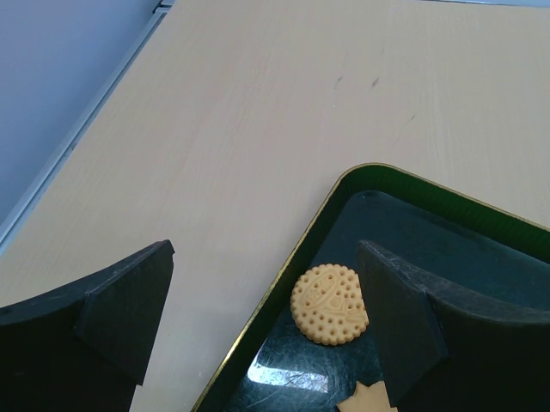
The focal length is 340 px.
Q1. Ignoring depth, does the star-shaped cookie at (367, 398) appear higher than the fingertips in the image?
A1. no

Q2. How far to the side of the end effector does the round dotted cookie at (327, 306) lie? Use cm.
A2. right by 3.5 cm

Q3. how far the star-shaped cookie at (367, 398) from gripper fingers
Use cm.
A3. 9.5 cm

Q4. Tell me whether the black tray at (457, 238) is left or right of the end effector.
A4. right

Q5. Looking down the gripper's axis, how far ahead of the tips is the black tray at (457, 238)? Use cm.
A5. 4.7 cm

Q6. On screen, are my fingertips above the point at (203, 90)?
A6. no

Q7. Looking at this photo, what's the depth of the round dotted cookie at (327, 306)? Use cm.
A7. 19.5 cm

